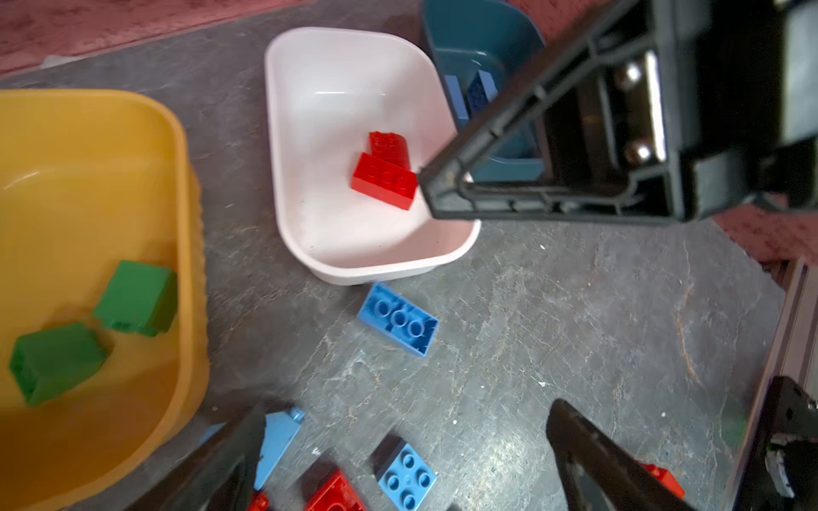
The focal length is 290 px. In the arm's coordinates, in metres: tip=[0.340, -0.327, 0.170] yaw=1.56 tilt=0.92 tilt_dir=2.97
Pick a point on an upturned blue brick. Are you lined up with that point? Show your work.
Upturned blue brick: at (398, 318)
Where the gripper would land if lowered straight down: (362, 406)
Error right in the image ≈ 0.024 m
Error up in the image ≈ 0.061 m
Image right, in the arm's axes = (cos(yaw), sin(yaw)) = (cos(1.56), sin(1.56)) = (0.011, 1.000)
Image up, in the arm's axes = (-sin(yaw), cos(yaw)) = (-1.000, 0.011)
Move = error right * image right + error up * image up = 0.024 * (0.011, 1.000) + 0.061 * (-1.000, 0.011) = (-0.061, 0.025) m
New position = tip + move = (0.340, -0.327) + (-0.061, 0.025) = (0.279, -0.302) m
Distance to move = sqrt((-0.061)^2 + 0.025^2) = 0.066 m
Lined up (within 0.02 m)? 0.066 >= 0.02, so no
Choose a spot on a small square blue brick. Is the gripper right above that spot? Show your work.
Small square blue brick: at (405, 478)
Where the gripper would land if lowered straight down: (362, 406)
Error right in the image ≈ 0.031 m
Error up in the image ≈ -0.044 m
Image right, in the arm's axes = (cos(yaw), sin(yaw)) = (cos(1.56), sin(1.56)) = (0.011, 1.000)
Image up, in the arm's axes = (-sin(yaw), cos(yaw)) = (-1.000, 0.011)
Move = error right * image right + error up * image up = 0.031 * (0.011, 1.000) + (-0.044) * (-1.000, 0.011) = (0.044, 0.031) m
New position = tip + move = (0.340, -0.327) + (0.044, 0.031) = (0.384, -0.296) m
Distance to move = sqrt(0.044^2 + 0.031^2) = 0.054 m
Lined up (within 0.02 m)? 0.054 >= 0.02, so no
